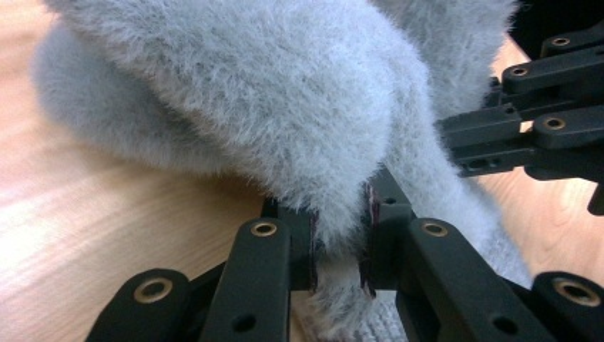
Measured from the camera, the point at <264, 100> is 7.5 centimeters away.
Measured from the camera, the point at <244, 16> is 7.2 centimeters away.
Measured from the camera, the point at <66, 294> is 11.5 centimeters away.
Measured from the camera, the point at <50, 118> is 13.6 centimeters away.
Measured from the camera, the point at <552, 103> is 12.6 centimeters away.
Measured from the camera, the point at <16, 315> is 10.8 centimeters away.
